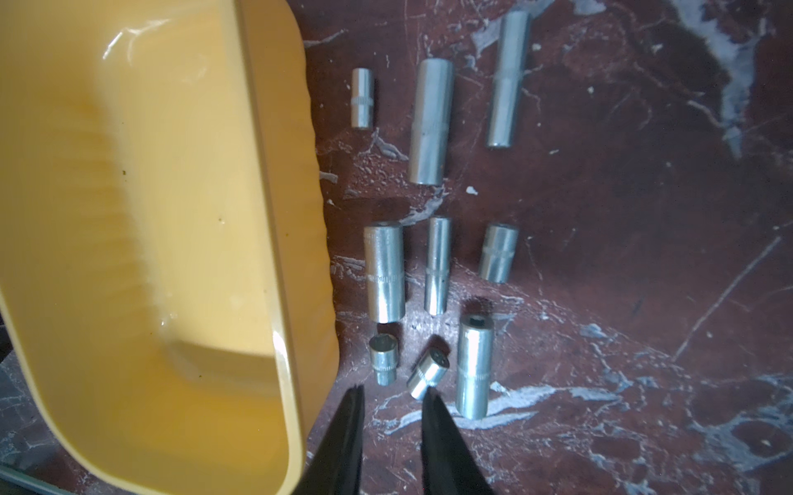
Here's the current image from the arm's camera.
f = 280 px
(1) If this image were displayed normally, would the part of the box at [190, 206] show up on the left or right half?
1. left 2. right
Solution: 1
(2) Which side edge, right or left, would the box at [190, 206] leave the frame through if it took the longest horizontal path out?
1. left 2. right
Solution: 2
